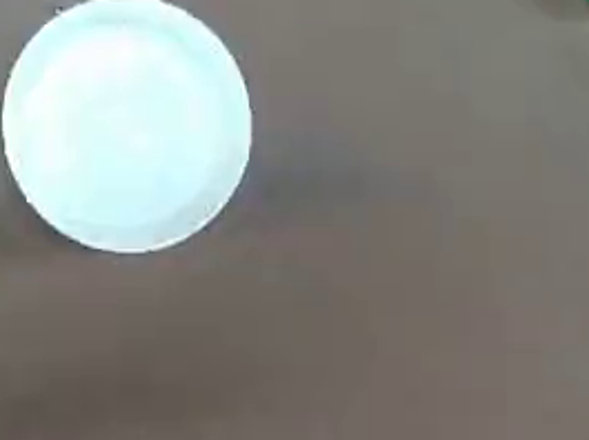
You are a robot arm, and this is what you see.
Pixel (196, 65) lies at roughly 43.4 cm from the camera.
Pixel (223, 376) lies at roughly 49.0 cm from the camera.
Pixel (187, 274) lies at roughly 47.7 cm from the camera.
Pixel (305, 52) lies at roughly 48.5 cm from the camera.
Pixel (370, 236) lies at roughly 51.1 cm from the camera.
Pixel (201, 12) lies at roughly 46.3 cm from the camera.
